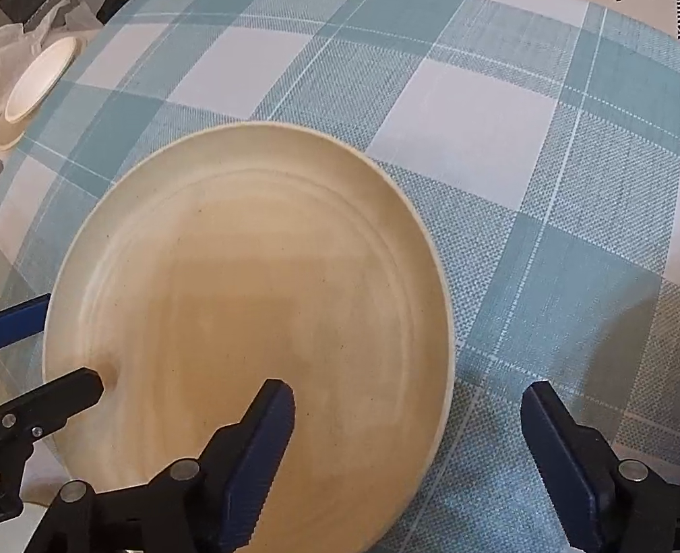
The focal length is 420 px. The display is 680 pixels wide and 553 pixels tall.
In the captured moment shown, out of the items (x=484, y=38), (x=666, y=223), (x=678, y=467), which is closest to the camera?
(x=678, y=467)

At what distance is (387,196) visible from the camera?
169 millimetres

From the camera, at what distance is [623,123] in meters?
0.183

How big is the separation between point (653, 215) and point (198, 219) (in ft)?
0.779

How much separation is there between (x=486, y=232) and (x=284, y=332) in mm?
104

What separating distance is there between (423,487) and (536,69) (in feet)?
0.775

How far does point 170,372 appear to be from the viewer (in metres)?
0.194

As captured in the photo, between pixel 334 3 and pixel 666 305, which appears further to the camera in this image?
pixel 334 3

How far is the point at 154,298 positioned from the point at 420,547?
0.579 ft

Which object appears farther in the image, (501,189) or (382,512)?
(501,189)

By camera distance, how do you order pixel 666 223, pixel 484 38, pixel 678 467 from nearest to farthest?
pixel 678 467, pixel 666 223, pixel 484 38

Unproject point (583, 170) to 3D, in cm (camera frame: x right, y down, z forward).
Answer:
(12.3, -5.6, 18.2)

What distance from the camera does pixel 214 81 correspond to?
0.845ft

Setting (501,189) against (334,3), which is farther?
(334,3)

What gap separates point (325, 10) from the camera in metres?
0.258

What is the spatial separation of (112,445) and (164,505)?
15.3cm

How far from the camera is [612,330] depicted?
6.19 inches

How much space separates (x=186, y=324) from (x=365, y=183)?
0.111m

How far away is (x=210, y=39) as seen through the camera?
0.277 metres

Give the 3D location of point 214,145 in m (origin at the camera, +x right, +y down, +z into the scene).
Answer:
(-0.066, -0.067, 0.200)

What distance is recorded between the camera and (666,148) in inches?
6.83

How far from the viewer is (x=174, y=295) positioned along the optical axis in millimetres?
202

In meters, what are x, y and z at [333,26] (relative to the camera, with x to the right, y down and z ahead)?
(-0.011, -0.173, 0.250)
